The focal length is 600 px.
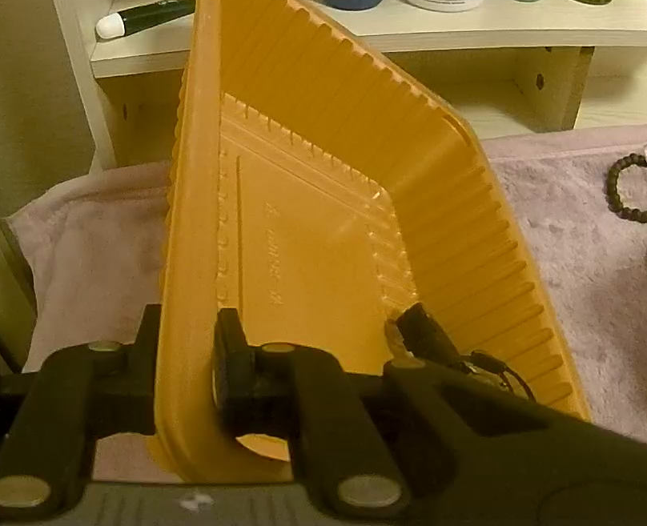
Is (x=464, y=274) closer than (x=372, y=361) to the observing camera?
No

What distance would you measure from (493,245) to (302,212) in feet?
0.351

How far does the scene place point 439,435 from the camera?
0.248 ft

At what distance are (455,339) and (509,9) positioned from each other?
21.9 cm

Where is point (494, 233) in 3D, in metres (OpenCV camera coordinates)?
(0.094, -0.014, 0.317)

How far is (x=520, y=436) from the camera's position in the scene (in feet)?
0.245

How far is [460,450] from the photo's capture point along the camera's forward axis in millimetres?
72

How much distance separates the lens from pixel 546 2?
37.0cm

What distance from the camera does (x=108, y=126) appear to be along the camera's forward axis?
355 mm

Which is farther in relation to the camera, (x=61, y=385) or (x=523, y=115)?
(x=523, y=115)

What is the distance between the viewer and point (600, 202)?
37.4 cm

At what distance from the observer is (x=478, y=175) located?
34.2 cm

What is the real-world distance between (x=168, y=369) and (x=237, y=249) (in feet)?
0.461

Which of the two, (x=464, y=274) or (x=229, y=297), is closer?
(x=229, y=297)

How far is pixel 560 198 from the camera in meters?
0.376

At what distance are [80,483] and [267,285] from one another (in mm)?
174

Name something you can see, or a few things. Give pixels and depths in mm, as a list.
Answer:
- orange plastic tray [315,180]: 322 mm
- cream shelf [492,20]: 347 mm

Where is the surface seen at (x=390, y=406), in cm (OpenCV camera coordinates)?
(1.1, 2.2, 8.9)
